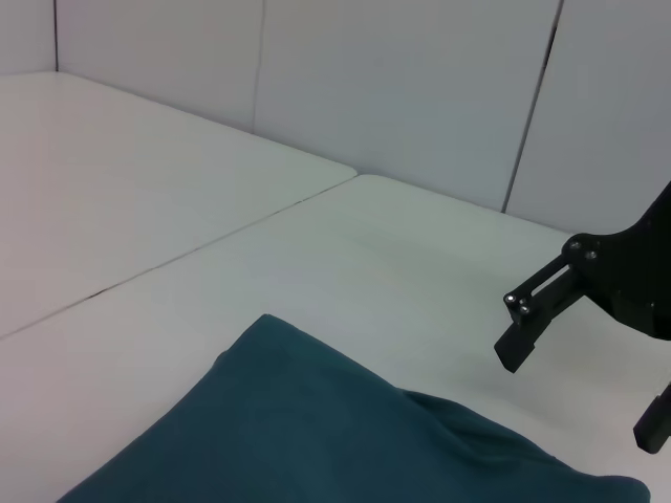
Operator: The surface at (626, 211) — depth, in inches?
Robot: 29.0
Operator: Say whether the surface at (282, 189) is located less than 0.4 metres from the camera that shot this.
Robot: no
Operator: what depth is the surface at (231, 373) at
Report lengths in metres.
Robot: 0.417
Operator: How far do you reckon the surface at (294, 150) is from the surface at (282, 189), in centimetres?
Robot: 16.5
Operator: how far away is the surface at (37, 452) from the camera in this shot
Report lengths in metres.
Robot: 0.336
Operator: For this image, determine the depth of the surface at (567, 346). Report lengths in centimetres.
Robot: 52.8
